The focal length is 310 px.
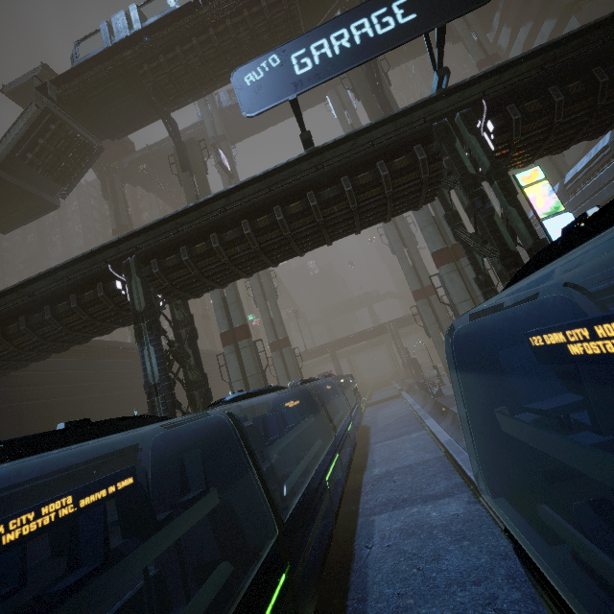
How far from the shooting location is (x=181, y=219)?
1184 centimetres

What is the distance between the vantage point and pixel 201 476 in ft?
18.1

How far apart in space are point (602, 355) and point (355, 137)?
35.6ft

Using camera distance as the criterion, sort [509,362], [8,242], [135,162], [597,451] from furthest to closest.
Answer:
[8,242] → [135,162] → [509,362] → [597,451]

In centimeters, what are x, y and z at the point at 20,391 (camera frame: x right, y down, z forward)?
(-1765, 523, 1892)

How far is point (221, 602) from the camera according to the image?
5051mm

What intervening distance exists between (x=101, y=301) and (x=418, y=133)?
1390 centimetres

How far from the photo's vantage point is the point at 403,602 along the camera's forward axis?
7730mm

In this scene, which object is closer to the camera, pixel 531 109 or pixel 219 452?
pixel 219 452

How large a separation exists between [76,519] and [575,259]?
609 centimetres

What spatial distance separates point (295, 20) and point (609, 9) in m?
32.8

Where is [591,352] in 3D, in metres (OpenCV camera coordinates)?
(1.58, 0.25, 1.71)

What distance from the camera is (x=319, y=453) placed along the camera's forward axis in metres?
13.0

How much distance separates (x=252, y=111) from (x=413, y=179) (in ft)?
19.4

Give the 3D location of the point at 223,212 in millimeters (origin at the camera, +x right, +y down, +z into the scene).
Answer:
(-3354, -3776, 12266)

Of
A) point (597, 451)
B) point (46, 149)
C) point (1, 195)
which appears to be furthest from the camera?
point (1, 195)

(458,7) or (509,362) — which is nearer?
(509,362)

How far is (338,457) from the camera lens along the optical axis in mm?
13711

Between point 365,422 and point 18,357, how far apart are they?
3123 cm

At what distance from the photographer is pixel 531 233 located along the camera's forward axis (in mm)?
9750

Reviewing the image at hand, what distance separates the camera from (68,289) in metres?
12.8

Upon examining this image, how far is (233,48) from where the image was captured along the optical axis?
21578 mm

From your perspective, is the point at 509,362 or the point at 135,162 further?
the point at 135,162
